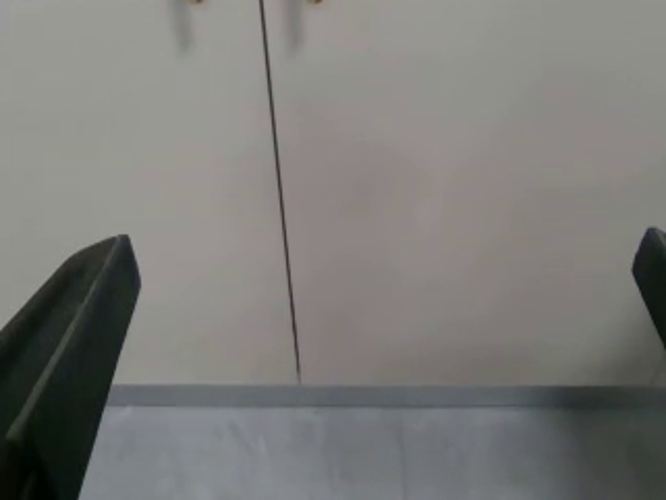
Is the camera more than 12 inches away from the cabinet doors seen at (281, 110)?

Yes

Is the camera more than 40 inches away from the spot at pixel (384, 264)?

No

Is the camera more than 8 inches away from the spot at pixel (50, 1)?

Yes

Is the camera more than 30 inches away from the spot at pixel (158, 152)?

No

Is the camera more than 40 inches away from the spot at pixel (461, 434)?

No

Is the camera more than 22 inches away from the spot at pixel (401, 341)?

Yes

